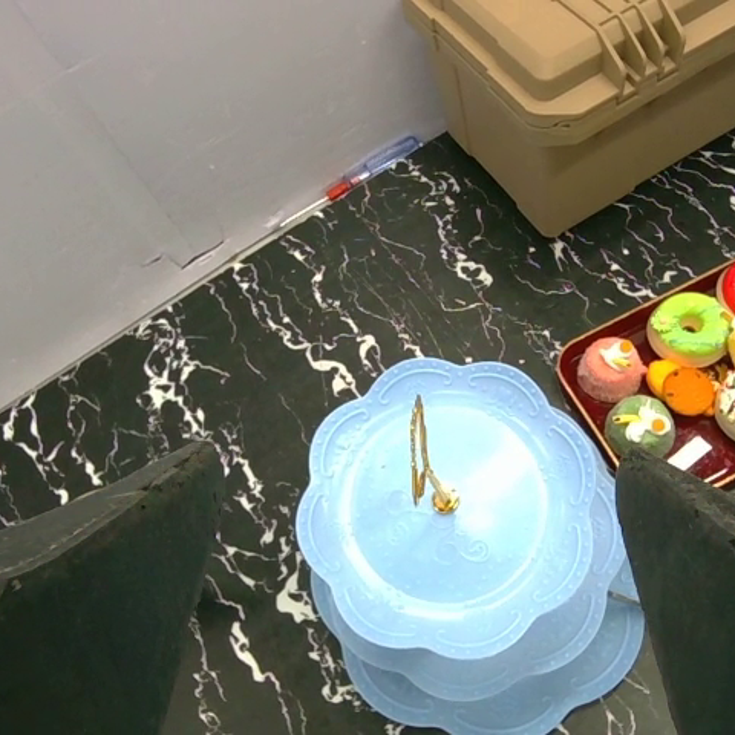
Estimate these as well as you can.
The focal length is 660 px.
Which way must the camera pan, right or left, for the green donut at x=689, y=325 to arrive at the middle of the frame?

right

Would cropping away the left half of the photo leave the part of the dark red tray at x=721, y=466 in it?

yes

